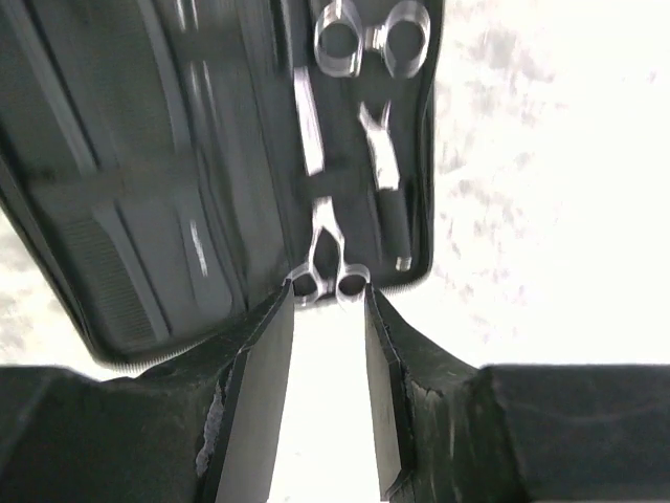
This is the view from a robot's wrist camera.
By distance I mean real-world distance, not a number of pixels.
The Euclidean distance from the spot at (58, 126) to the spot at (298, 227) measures 12.3 cm.
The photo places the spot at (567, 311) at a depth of 34.4 cm.
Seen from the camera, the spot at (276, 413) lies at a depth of 12.1 cm.
